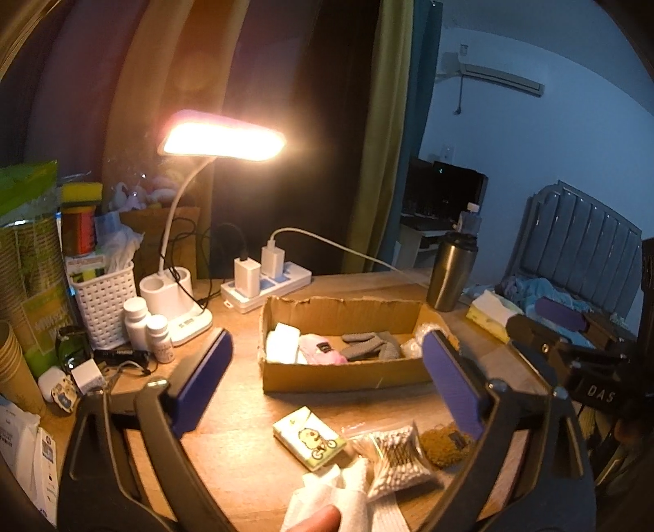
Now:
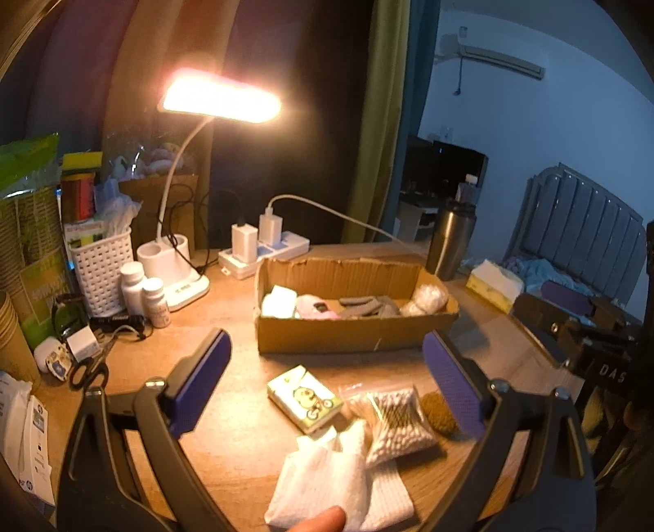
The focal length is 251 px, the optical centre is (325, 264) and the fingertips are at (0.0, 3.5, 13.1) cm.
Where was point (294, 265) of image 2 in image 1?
[298, 304]
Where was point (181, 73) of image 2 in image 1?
[183, 116]
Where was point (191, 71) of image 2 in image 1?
[193, 113]
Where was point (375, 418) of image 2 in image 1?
[376, 456]
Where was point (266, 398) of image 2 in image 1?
[272, 437]
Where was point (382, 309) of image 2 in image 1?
[384, 346]
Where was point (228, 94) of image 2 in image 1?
[231, 135]
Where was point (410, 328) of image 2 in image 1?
[412, 368]
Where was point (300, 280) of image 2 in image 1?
[303, 319]
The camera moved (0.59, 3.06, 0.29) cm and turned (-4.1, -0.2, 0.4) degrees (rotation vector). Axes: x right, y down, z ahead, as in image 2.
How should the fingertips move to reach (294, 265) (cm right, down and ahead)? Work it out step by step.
Same point in image 1: (298, 304)
Lens distortion: small
With the camera's turn undone = (298, 304) rotated by (4.1, 0.2, -0.4) degrees = (299, 286)
Disparity in y = 286 - 265 = 21 px
Pixels from centre = 286 - 264 = 22 px
Depth = (focal length * move down - pixels from centre * move ahead) / disparity = (251 * 3.06 - 22 * 0.29) / 21 = (768.06 - 6.38) / 21 = 761.68 / 21 = 36.3 cm
Right of the camera = (x - centre x) * depth / focal length = (294 - 325) * 36.3 / 251 = -4.5 cm
Down from the camera = (y - centre y) * depth / focal length = (265 - 264) * 36.3 / 251 = 0.1 cm
Offset = (right, down, depth) - fingertips = (-4.5, 0.1, 36.3) - (0.0, 3.5, 13.1) = (-4.5, -3.4, 23.2) cm
Between the fingers? no
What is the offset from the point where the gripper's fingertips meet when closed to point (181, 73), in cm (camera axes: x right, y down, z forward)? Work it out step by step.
Same point in image 1: (183, 116)
Lens distortion: too large to triangulate
Depth ≈ 12.7 cm
Right of the camera ≈ -11.1 cm
Down from the camera ≈ -14.8 cm
Offset = (right, down, depth) - fingertips = (-11.1, -14.8, 12.7) - (0.0, 3.5, 13.1) = (-11.1, -18.3, -0.4) cm
Between the fingers? no
